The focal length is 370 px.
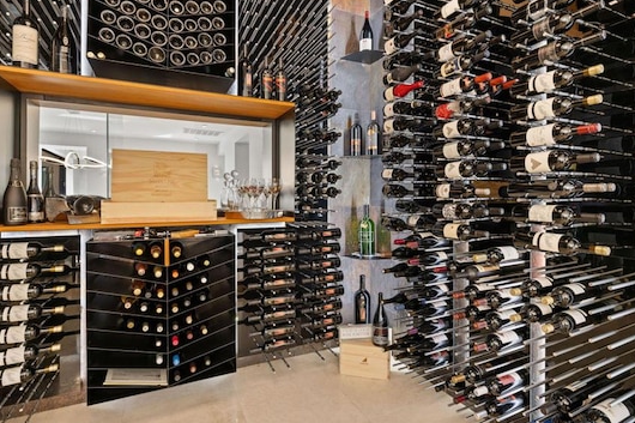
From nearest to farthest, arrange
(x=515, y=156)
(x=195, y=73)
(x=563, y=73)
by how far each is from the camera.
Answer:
(x=563, y=73) → (x=515, y=156) → (x=195, y=73)

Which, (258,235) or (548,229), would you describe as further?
(258,235)

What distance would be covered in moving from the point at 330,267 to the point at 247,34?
165 centimetres

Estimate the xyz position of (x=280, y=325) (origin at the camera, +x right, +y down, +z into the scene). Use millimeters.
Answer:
(-233, 730, 2382)

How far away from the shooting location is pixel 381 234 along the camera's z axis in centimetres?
273

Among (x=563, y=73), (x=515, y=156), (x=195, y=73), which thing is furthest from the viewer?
(x=195, y=73)

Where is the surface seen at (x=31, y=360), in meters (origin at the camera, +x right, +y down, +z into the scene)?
(-1.37, 0.71, 1.80)

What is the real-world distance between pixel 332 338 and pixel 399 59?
1.89 meters

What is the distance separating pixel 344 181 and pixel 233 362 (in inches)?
55.9

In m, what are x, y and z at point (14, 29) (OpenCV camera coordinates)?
(-1.35, -0.82, 1.63)

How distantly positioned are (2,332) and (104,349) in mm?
425

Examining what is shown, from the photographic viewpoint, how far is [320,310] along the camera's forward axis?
2447mm

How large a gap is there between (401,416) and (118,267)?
1590 mm

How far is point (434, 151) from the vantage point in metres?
2.04

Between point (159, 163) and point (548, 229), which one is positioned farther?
point (159, 163)

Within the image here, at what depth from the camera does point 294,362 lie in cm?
247

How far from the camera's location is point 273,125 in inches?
98.4

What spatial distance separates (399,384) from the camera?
2162mm

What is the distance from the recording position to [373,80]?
278 cm

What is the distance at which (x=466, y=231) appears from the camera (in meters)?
1.76

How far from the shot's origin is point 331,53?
2.69 metres

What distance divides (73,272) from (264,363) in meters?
1.26

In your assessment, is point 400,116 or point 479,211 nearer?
point 479,211
